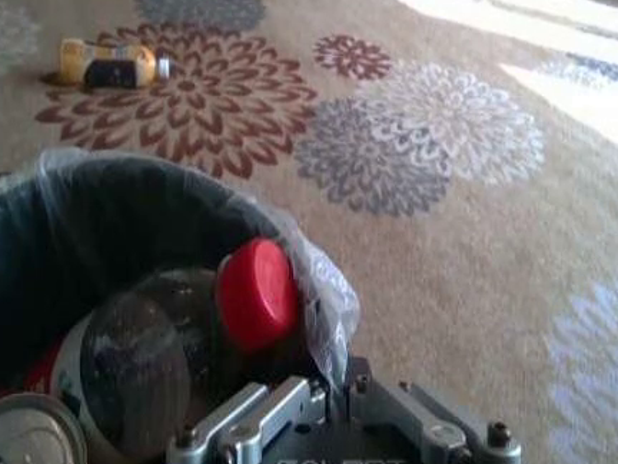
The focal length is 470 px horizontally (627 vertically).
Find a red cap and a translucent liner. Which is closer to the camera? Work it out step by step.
Red cap: pixel (258, 292), depth: about 16.2 cm
Translucent liner: pixel (55, 175), depth: about 21.7 cm
Compare the depths: 16.2 < 21.7
Closer: red cap
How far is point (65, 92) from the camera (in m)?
0.933
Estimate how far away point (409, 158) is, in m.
0.931
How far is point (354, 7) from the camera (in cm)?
144.3
